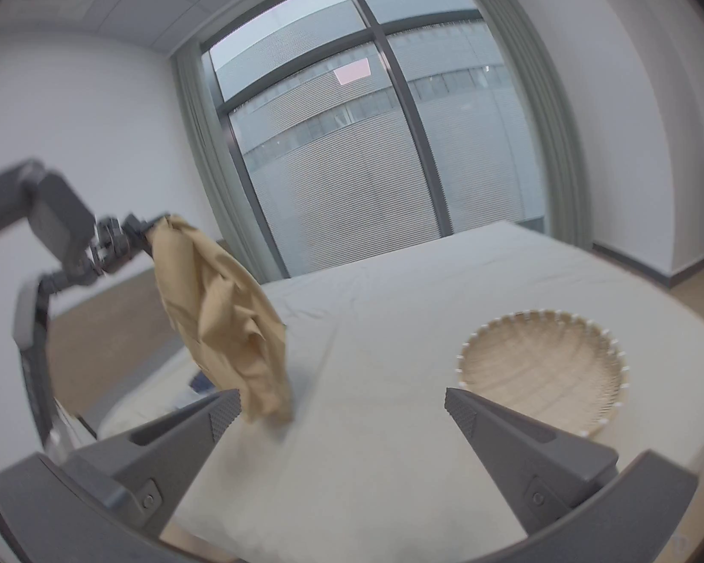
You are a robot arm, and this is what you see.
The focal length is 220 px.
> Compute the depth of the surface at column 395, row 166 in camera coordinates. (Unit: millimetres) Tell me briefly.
About 1541 millimetres from the camera.
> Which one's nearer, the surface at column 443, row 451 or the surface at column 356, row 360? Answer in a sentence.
The surface at column 443, row 451 is nearer.
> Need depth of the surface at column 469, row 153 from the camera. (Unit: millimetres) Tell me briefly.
Depth: 1323 millimetres.
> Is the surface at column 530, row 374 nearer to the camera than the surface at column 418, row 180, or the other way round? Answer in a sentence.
The surface at column 530, row 374 is nearer the lens.
